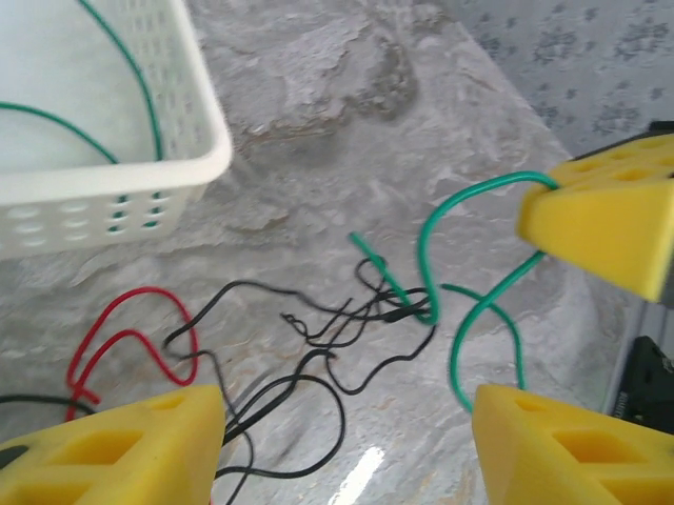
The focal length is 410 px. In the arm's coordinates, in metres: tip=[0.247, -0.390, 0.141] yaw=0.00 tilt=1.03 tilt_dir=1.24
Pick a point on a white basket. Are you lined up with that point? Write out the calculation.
White basket: at (71, 209)
Where the gripper would land if lowered vertically: (221, 441)
Offset right in the image ≈ -0.077 m
Offset up in the image ≈ 0.070 m
Image right, in the arm's axes = (cos(yaw), sin(yaw)) = (cos(0.00), sin(0.00)) = (1.000, 0.000)
Image up, in the arm's axes = (-sin(yaw), cos(yaw)) = (0.000, 1.000)
Move = offset right × image right + offset up × image up = -0.077 × (1.000, 0.000) + 0.070 × (0.000, 1.000) = (-0.077, 0.070) m
Goal = tip + move = (0.247, -0.390) + (-0.077, 0.070) = (0.170, -0.320) m
Length of the move = √((-0.077)² + 0.070²) = 0.104 m
Lined up (within 0.02 m)? 0.104 ≥ 0.02, so no
